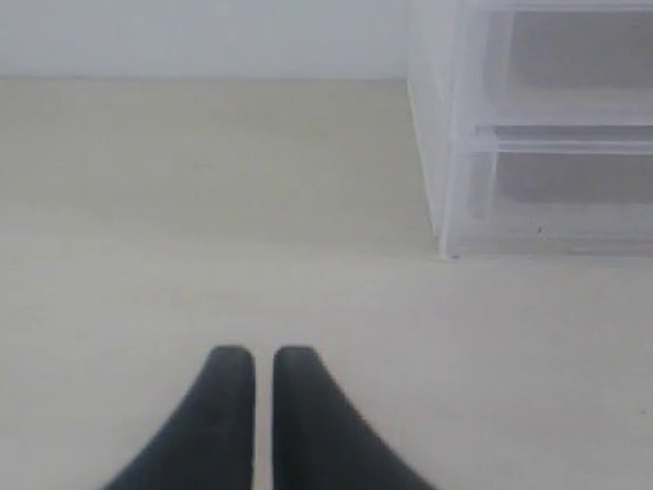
<question>Tell me how far into the scene the point at (584, 9) sits, measured from the camera. Use a full sentence.</question>
<answer>The depth at the point at (584, 9) is 32.5 centimetres.</answer>
<question>Tell me how far into the scene the point at (289, 185) sits, measured from the camera. Use a full sentence.</question>
<answer>The depth at the point at (289, 185) is 41.7 centimetres.</answer>
<question>Tell me how far into the scene the point at (66, 86) sits, measured from the camera. Use a full sentence.</question>
<answer>The depth at the point at (66, 86) is 52.5 centimetres.</answer>
<question>Tell me how far into the scene the point at (155, 203) sits, measured from the camera. Use a full sentence.</question>
<answer>The depth at the point at (155, 203) is 40.0 centimetres.</answer>
<question>Tell me how far into the scene the point at (302, 256) sits, measured from the camera. Use a full sentence.</question>
<answer>The depth at the point at (302, 256) is 36.3 centimetres.</answer>
<question>Tell me how far into the scene the point at (258, 114) sits, measured from the camera. Use a full sentence.</question>
<answer>The depth at the point at (258, 114) is 49.1 centimetres.</answer>
<question>what depth is the point at (286, 5) at
Use a full sentence.</question>
<answer>Looking through the camera, the point at (286, 5) is about 50.9 centimetres away.</answer>
